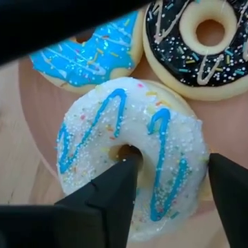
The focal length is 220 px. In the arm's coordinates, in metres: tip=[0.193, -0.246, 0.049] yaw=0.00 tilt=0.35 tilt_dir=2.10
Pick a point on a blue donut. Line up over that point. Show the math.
Blue donut: pixel (87, 55)
Where the gripper would land: (175, 165)
Error right in the image ≈ -0.057 m
Error up in the image ≈ 0.062 m
Image right, in the arm's axes = (cos(yaw), sin(yaw)) = (cos(0.00), sin(0.00)) = (1.000, 0.000)
Image up, in the arm's axes = (-sin(yaw), cos(yaw)) = (0.000, 1.000)
Move = error right × image right + error up × image up = -0.057 × (1.000, 0.000) + 0.062 × (0.000, 1.000) = (-0.057, 0.062) m
Goal = tip + move = (0.193, -0.246) + (-0.057, 0.062) = (0.136, -0.184) m
Length of the move = √((-0.057)² + 0.062²) = 0.084 m
Lined up before moving (within 0.02 m)? 0.084 ≥ 0.02, so no
